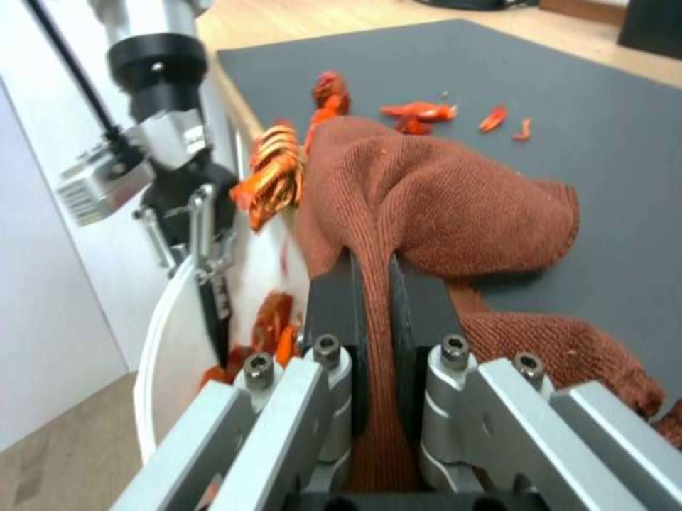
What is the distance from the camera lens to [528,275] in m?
0.180

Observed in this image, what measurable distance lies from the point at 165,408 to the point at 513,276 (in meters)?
0.224

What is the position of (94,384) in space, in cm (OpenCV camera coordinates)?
(-69.6, 26.9, 96.1)

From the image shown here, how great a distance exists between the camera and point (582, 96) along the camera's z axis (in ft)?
1.135

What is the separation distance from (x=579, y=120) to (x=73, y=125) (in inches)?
36.45

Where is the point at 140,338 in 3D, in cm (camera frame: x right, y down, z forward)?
(-59.3, 18.0, 100.7)

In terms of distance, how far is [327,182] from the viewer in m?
0.140

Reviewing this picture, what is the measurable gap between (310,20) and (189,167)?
40.1cm

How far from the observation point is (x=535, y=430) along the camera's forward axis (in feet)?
0.209

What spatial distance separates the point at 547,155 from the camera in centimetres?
26.6

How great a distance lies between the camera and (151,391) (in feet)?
0.735

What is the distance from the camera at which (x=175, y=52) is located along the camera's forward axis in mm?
270

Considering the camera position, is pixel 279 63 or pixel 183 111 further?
pixel 279 63

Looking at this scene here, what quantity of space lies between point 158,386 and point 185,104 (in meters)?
0.167

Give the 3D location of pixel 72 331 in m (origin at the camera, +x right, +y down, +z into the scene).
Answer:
(-0.695, 0.144, 0.882)

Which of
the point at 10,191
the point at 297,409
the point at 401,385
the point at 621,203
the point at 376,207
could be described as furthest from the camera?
the point at 10,191

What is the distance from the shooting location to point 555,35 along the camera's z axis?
20.91 inches

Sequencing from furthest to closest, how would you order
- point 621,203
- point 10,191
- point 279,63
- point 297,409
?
point 10,191 > point 279,63 > point 621,203 > point 297,409

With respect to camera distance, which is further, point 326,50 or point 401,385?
point 326,50

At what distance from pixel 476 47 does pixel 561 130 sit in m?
0.212

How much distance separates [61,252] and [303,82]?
776 mm

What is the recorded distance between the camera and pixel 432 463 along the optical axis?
9.2 cm

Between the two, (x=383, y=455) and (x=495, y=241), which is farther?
(x=495, y=241)
